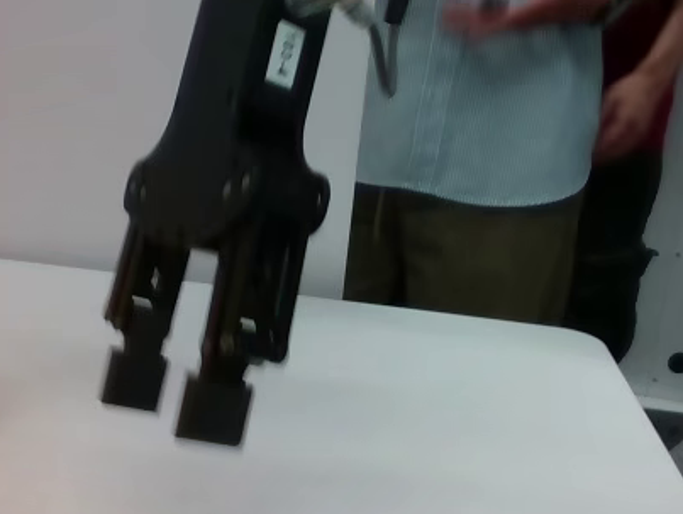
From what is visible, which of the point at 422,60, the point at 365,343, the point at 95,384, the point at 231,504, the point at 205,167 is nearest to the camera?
the point at 205,167

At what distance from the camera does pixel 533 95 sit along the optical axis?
109.0cm

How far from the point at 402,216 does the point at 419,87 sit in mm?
151

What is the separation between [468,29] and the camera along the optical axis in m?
1.047

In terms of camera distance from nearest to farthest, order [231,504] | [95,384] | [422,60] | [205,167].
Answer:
[205,167] < [231,504] < [95,384] < [422,60]

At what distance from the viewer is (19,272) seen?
77.4 centimetres

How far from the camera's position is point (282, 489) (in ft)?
1.610

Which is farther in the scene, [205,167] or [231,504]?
[231,504]

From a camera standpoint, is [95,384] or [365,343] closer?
[95,384]

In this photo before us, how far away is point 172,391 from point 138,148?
0.887 ft

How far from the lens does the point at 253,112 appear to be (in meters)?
0.355

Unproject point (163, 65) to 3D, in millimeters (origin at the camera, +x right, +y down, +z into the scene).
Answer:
(-135, -146, 779)

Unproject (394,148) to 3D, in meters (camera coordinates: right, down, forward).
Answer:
(0.057, -0.117, 1.111)

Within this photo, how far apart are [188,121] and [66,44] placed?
0.457 m

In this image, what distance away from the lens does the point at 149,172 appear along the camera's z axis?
36.4 cm

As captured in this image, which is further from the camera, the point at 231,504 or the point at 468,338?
the point at 468,338

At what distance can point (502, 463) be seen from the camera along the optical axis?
21.47 inches

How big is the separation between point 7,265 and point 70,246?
0.050m

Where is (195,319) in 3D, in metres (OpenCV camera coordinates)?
(-0.101, 0.043, 0.712)

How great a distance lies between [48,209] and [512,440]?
42.1 centimetres

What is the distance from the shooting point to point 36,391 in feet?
1.868

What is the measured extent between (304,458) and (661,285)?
159.0cm

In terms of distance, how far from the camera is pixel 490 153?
3.612ft
